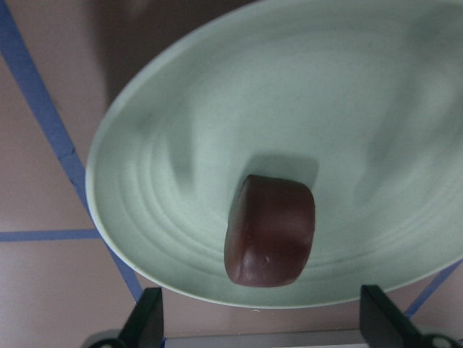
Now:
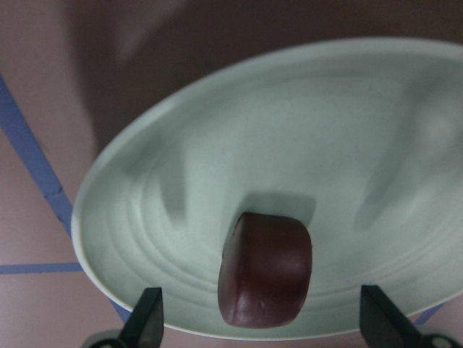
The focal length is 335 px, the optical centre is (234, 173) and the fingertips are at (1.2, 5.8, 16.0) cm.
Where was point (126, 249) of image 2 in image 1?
[136, 212]
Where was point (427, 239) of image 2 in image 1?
[428, 205]
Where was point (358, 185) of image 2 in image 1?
[359, 147]
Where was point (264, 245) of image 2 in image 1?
[269, 204]
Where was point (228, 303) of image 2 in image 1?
[235, 259]
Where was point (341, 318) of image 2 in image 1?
[344, 287]
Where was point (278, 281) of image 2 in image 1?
[283, 239]
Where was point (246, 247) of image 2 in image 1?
[251, 206]
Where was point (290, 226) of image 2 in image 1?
[294, 188]
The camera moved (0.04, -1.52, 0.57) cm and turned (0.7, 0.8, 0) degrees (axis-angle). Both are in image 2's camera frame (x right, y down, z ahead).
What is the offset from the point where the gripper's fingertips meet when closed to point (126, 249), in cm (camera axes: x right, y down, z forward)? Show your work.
In image 1: (136, 212)
Lens distortion: small
With the camera's turn undone = (136, 212) rotated by (-0.7, -0.8, 0) degrees = (131, 216)
Shift in y = 216 - 249 = -33 px
Pixels from centre = 216 - 173 = 43 px
Depth = (focal length * move down - pixels from centre * move ahead) / shift = (335 * (-1.52) - 43 * 0.57) / (-33) = (-509.2 - 24.51) / (-33) = -533.71 / (-33) = 16.2 cm
Right of the camera = (x - centre x) * depth / focal length = (126 - 234) * 16.2 / 335 = -5.2 cm
Down from the camera = (y - centre y) * depth / focal length = (249 - 173) * 16.2 / 335 = 3.7 cm
From the fingertips = (right, down, depth) - fingertips = (-5.2, 3.7, 16.2) - (1.2, 5.8, 16.0) = (-6.4, -2.1, 0.2) cm
Between the fingers? no
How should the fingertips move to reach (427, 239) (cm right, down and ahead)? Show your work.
In image 1: (428, 205)
Lens distortion: small
With the camera's turn undone = (428, 205) rotated by (-0.7, -0.8, 0) degrees = (422, 209)
Shift in y = 209 - 239 = -30 px
Pixels from centre = 209 - 173 = 36 px
Depth = (focal length * move down - pixels from centre * move ahead) / shift = (335 * (-1.52) - 36 * 0.57) / (-30) = (-509.2 - 20.52) / (-30) = -529.72 / (-30) = 17.7 cm
Right of the camera = (x - centre x) * depth / focal length = (427 - 234) * 17.7 / 335 = 10.2 cm
Down from the camera = (y - centre y) * depth / focal length = (239 - 173) * 17.7 / 335 = 3.5 cm
From the fingertips = (right, down, depth) - fingertips = (10.2, 3.5, 17.7) - (1.2, 5.8, 16.0) = (9.0, -2.3, 1.7) cm
Between the fingers? no
